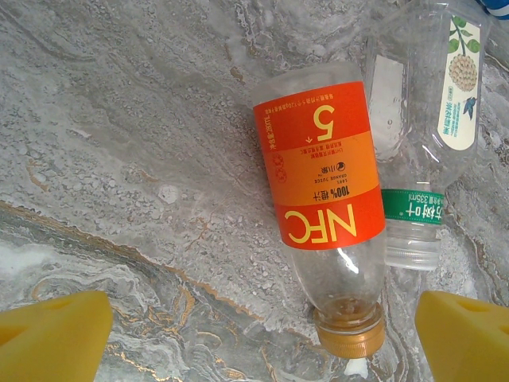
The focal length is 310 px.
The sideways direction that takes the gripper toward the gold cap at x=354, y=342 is right.
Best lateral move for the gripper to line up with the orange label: right.
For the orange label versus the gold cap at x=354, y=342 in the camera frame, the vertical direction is up.
